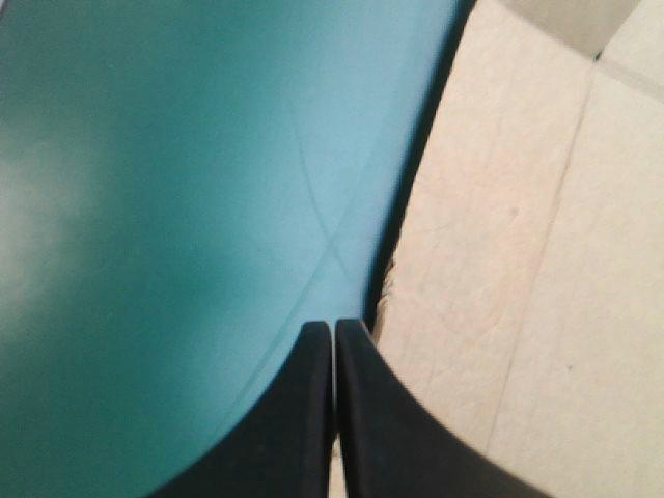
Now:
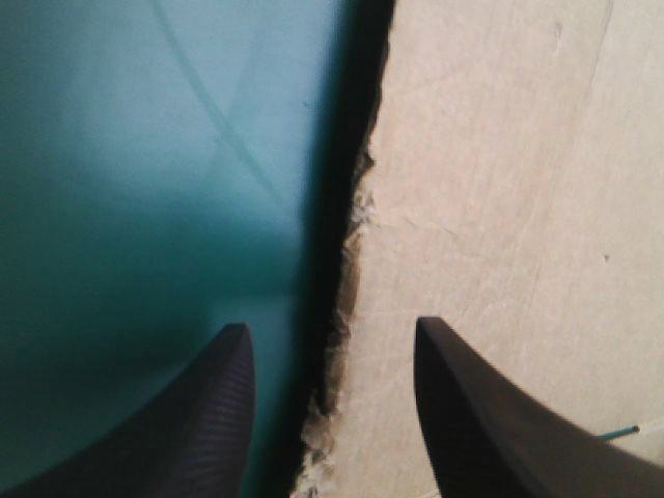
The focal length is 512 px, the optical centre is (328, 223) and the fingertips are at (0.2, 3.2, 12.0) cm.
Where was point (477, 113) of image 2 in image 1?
[457, 251]
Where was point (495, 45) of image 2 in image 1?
[468, 217]
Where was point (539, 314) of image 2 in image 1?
[512, 394]
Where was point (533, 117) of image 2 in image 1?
[497, 259]
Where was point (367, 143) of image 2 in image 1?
[390, 254]
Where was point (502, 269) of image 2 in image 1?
[478, 349]
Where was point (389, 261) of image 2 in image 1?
[400, 320]
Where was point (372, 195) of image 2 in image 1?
[394, 281]
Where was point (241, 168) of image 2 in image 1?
[333, 260]
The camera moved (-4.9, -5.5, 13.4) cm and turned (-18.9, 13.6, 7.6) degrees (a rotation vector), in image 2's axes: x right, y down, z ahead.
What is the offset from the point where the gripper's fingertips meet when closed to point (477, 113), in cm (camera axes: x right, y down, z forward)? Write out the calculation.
Same point in image 1: (457, 251)
Lens distortion: small
Corrected for the turn = (457, 251) rotated by (18.9, -13.6, -7.6) degrees = (326, 70)
Disparity in x = 326 - 477 = -151 px
Pixels from centre = 326 - 328 = -2 px
Depth = (focal length * move right - pixels from centre * move ahead) / disparity = (512 * (-4.9) - (-2) * 13.4) / (-151) = (-2508.8 - (-26.8)) / (-151) = -2482 / (-151) = 16.4 cm
Right of the camera = (x - centre x) * depth / focal length = (477 - 328) * 16.4 / 512 = 4.8 cm
Down from the camera = (y - centre y) * depth / focal length = (113 - 223) * 16.4 / 512 = -3.5 cm
From the fingertips = (right, down, depth) - fingertips = (4.8, -3.5, 16.4) - (0.2, 3.2, 12.0) = (4.6, -6.7, 4.4) cm
Between the fingers? no
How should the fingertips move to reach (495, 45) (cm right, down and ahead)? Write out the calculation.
Same point in image 1: (468, 217)
Lens distortion: small
Corrected for the turn = (468, 217) rotated by (18.9, -13.6, -7.6) degrees = (334, 33)
Disparity in x = 334 - 495 = -161 px
Pixels from centre = 334 - 328 = 6 px
Depth = (focal length * move right - pixels from centre * move ahead) / disparity = (512 * (-4.9) - 6 * 13.4) / (-161) = (-2508.8 - 80.4) / (-161) = -2589.2 / (-161) = 16.1 cm
Right of the camera = (x - centre x) * depth / focal length = (495 - 328) * 16.1 / 512 = 5.3 cm
Down from the camera = (y - centre y) * depth / focal length = (45 - 223) * 16.1 / 512 = -5.6 cm
From the fingertips = (right, down, depth) - fingertips = (5.3, -5.6, 16.1) - (0.2, 3.2, 12.0) = (5.1, -8.8, 4.1) cm
Between the fingers? no
